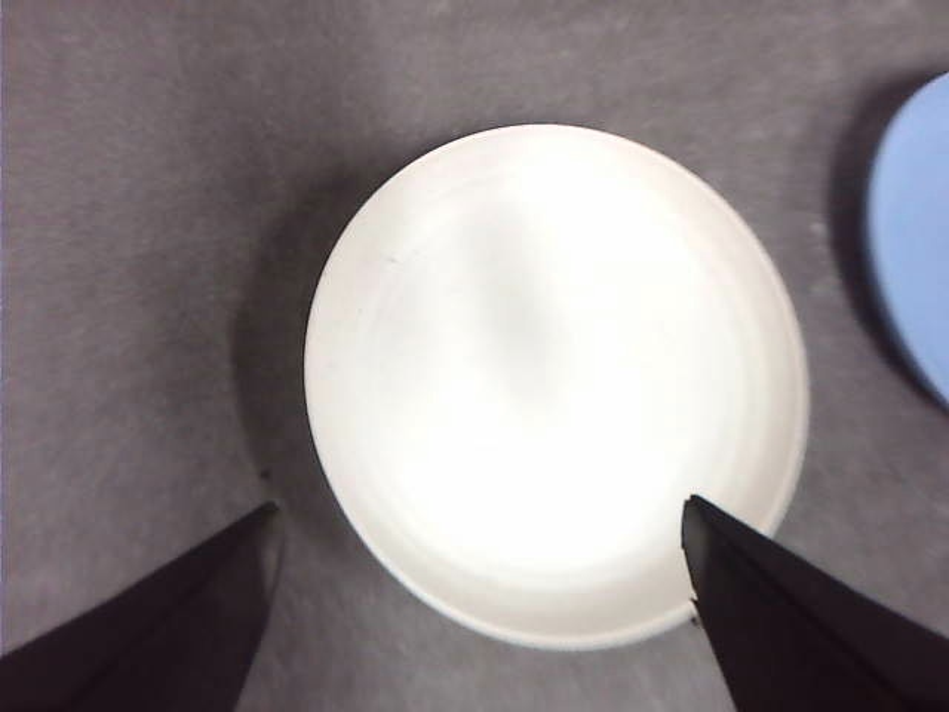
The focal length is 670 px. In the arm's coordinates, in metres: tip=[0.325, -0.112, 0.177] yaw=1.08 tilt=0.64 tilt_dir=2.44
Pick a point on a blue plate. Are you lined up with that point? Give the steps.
Blue plate: at (917, 238)
Where the gripper would land if lowered straight down: (431, 529)
Error right in the image ≈ 0.233 m
Error up in the image ≈ 0.137 m
Image right, in the arm's axes = (cos(yaw), sin(yaw)) = (cos(1.08), sin(1.08)) = (0.471, 0.882)
Image up, in the arm's axes = (-sin(yaw), cos(yaw)) = (-0.882, 0.471)
Move = error right × image right + error up × image up = 0.233 × (0.471, 0.882) + 0.137 × (-0.882, 0.471) = (-0.011, 0.270) m
Goal = tip + move = (0.325, -0.112) + (-0.011, 0.270) = (0.314, 0.158) m
Length of the move = √((-0.011)² + 0.270²) = 0.270 m
Lined up (within 0.02 m)? 0.270 ≥ 0.02, so no
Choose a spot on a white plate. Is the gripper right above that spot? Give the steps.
White plate: at (556, 378)
Where the gripper would land if lowered straight down: (431, 529)
Error right in the image ≈ 0.054 m
Error up in the image ≈ 0.063 m
Image right, in the arm's axes = (cos(yaw), sin(yaw)) = (cos(1.08), sin(1.08)) = (0.471, 0.882)
Image up, in the arm's axes = (-sin(yaw), cos(yaw)) = (-0.882, 0.471)
Move = error right × image right + error up × image up = 0.054 × (0.471, 0.882) + 0.063 × (-0.882, 0.471) = (-0.030, 0.077) m
Goal = tip + move = (0.325, -0.112) + (-0.030, 0.077) = (0.295, -0.035) m
Length of the move = √((-0.030)² + 0.077²) = 0.083 m
Lined up (within 0.02 m)? 0.083 ≥ 0.02, so no
